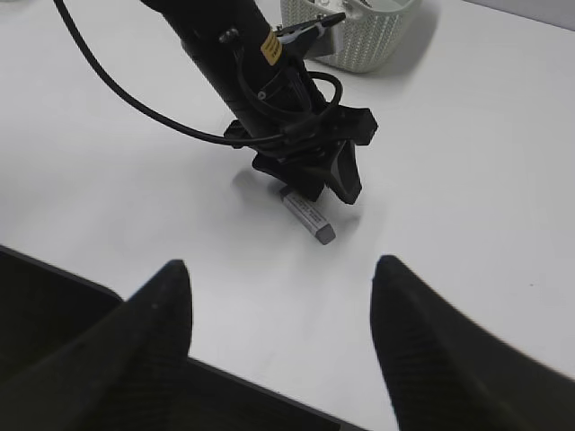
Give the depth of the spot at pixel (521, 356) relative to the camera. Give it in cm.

Approximately 7.6cm.

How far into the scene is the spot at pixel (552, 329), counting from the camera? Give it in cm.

It's roughly 35.3cm from the lens.

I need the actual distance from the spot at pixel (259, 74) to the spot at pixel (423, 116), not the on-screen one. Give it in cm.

Best guess: 25.9cm.

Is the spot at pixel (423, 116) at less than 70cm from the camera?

Yes

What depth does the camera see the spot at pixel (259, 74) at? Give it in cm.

28.2cm, roughly.

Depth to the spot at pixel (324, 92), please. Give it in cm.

It's 49.4cm away.

